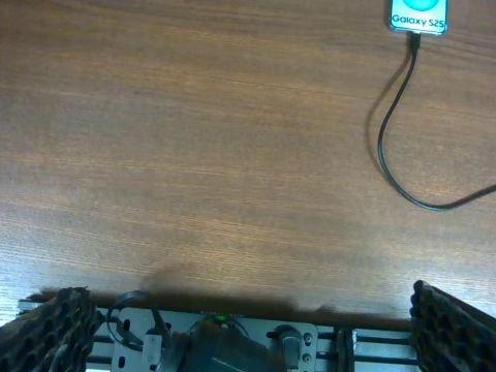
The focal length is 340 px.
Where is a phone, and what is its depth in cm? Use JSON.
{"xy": [417, 16], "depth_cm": 40.1}
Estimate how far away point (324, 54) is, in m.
0.396
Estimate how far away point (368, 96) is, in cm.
39.6
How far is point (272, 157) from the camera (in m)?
0.380
